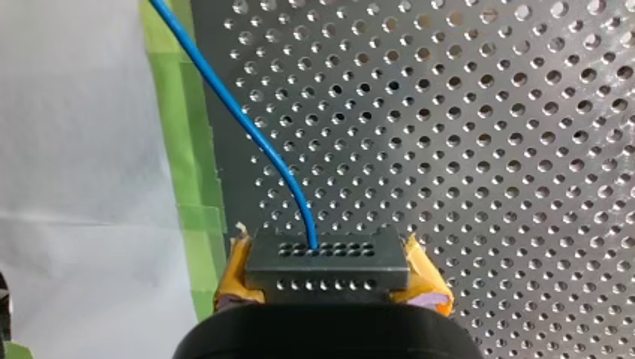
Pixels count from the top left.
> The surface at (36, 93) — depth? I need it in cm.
Looking through the camera, the surface at (36, 93) is about 38.6 centimetres away.
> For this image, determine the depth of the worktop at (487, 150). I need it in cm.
The worktop at (487, 150) is at a depth of 31.5 centimetres.
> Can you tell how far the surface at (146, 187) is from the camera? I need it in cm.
From where the picture was taken, the surface at (146, 187) is about 39.8 centimetres away.
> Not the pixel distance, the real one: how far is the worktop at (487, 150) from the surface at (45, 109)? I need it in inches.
The actual distance between the worktop at (487, 150) and the surface at (45, 109) is close to 14.4 inches.
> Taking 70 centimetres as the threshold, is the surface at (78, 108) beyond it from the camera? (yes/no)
No
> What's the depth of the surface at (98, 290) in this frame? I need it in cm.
The range from the camera to the surface at (98, 290) is 47.3 centimetres.
